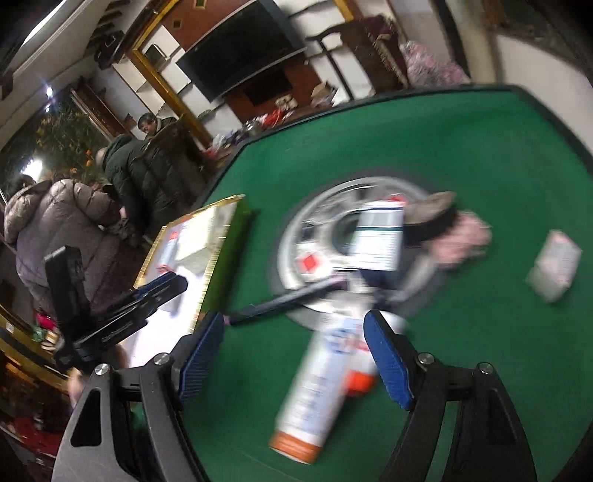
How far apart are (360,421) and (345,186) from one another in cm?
27.2

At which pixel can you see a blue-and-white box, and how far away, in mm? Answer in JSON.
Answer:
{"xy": [378, 237], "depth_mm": 180}

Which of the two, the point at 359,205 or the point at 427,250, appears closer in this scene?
the point at 427,250

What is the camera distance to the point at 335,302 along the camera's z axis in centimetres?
20.7

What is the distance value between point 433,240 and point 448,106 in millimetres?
344

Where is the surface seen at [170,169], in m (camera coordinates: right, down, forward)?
(-0.640, -0.423, 1.019)

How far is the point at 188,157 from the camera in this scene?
1.146m

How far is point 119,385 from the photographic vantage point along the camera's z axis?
52 millimetres

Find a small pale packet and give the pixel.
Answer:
(556, 270)

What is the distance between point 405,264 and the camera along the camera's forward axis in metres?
0.192

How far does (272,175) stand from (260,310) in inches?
11.21

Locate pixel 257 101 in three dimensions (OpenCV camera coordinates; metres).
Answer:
(-0.371, -1.552, 1.988)

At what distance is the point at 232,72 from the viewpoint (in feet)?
5.394

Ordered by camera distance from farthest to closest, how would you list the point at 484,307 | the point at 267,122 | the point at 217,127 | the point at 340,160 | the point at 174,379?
the point at 217,127
the point at 267,122
the point at 340,160
the point at 484,307
the point at 174,379

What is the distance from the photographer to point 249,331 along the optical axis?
236mm

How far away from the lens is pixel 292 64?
5.146 ft

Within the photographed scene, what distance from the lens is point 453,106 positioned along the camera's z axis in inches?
11.25

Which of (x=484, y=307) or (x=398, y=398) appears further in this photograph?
(x=484, y=307)

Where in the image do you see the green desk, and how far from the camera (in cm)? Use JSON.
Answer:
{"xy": [463, 155], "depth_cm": 22.0}

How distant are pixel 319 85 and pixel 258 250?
1.997 m
